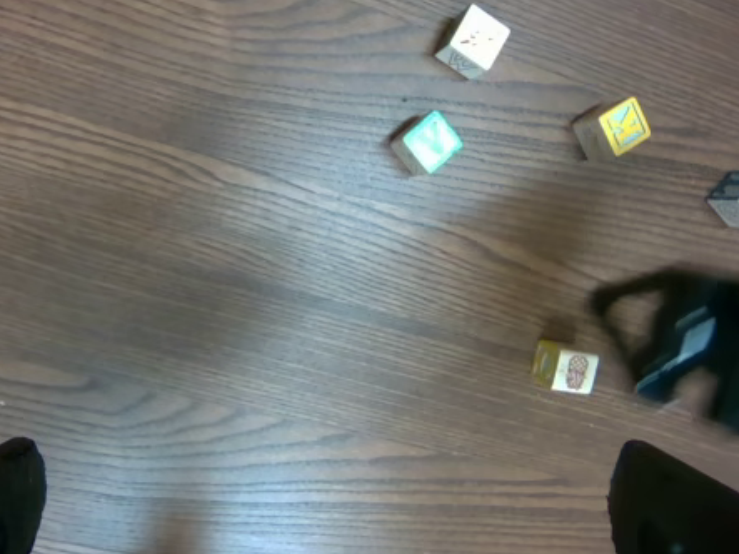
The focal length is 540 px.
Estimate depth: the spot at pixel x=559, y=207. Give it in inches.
About 16.0 inches.
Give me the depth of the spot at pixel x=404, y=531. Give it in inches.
About 16.3 inches.
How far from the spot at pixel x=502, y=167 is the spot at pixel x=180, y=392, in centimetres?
About 27.3 centimetres.
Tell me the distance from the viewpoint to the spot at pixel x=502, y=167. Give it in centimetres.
About 39.3 centimetres.
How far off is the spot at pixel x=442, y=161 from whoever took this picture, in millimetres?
About 349 millimetres.
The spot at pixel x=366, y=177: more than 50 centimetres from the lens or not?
Nope.
